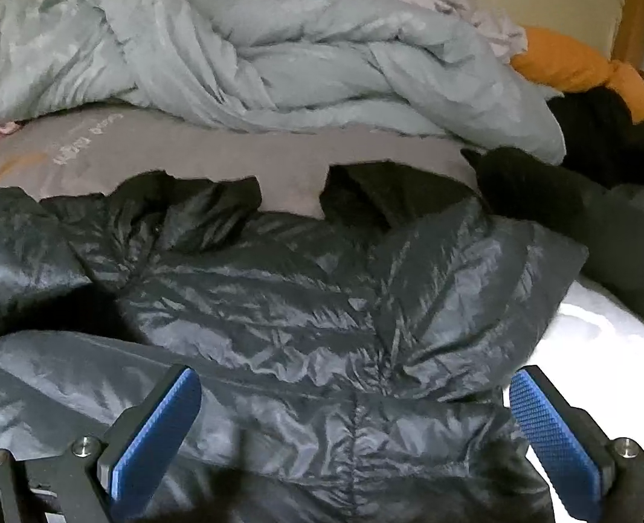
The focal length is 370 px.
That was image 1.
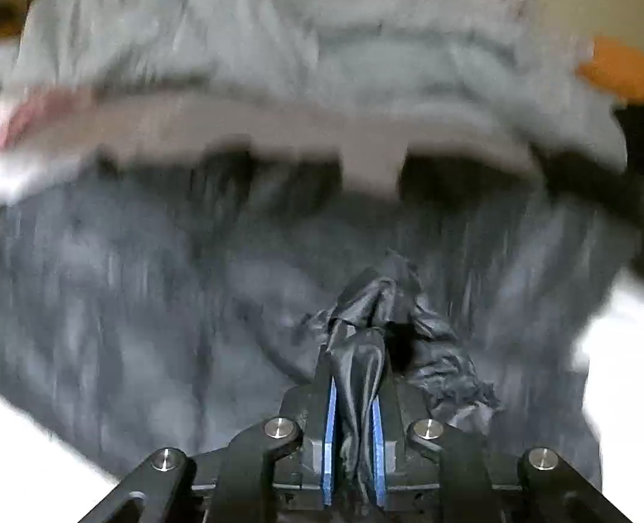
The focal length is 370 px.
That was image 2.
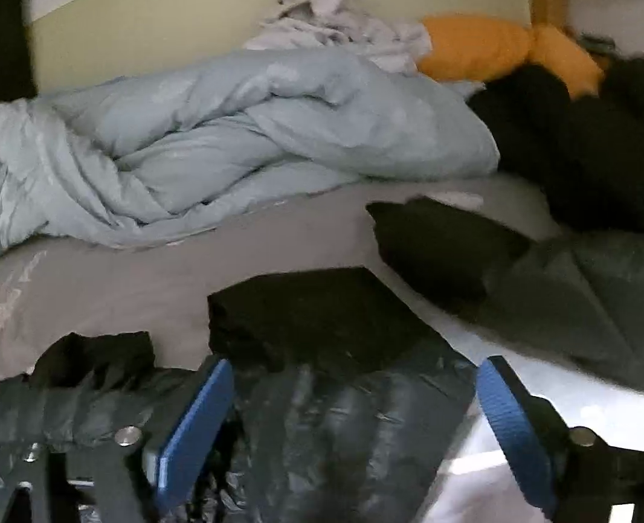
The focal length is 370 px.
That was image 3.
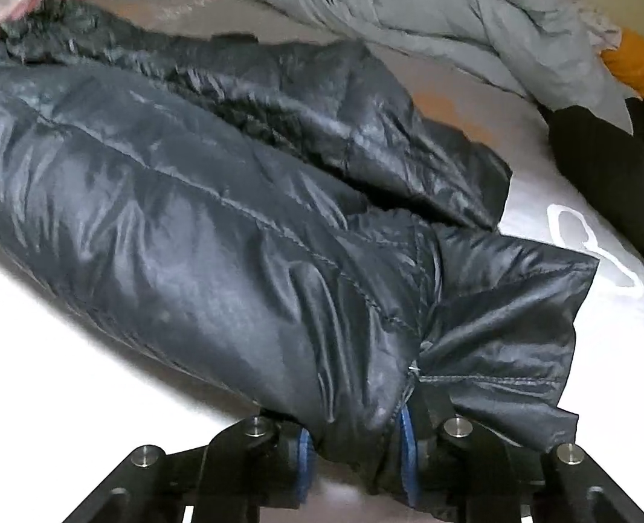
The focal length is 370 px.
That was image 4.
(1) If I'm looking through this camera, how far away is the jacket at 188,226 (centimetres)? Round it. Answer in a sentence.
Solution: The jacket at 188,226 sits about 12 centimeters away.
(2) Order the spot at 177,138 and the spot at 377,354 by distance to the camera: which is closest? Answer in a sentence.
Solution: The spot at 377,354 is closer to the camera.
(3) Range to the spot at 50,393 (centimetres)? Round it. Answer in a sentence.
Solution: The depth is 13 centimeters.
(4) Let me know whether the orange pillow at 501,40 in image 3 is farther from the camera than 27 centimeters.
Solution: Yes.
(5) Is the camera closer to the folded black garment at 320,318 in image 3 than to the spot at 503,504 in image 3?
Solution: No.
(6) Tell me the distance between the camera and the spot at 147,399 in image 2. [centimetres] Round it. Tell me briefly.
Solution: 20 centimeters, roughly.
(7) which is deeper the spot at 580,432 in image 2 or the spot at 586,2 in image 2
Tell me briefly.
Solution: The spot at 586,2 in image 2, I'd say.
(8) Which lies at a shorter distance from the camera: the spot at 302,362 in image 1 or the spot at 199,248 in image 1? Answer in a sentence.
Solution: The spot at 302,362 in image 1 is closest.
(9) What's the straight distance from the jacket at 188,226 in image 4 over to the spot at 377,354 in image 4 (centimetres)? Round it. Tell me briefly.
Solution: About 8 centimeters.
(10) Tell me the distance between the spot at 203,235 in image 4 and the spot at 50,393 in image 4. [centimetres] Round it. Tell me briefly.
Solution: About 11 centimeters, straight-line.
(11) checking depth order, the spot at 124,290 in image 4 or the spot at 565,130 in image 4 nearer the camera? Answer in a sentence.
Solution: The spot at 124,290 in image 4 is closest.
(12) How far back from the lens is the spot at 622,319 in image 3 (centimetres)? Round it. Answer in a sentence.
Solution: It's 19 centimeters away.
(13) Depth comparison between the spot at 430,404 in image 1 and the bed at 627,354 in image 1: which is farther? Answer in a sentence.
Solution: The bed at 627,354 in image 1 lies farther out.
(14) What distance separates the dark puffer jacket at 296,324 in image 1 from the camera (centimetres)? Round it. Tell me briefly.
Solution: Looks like 25 centimeters.
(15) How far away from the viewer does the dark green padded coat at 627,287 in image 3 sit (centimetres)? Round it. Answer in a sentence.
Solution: I'd estimate 18 centimeters.
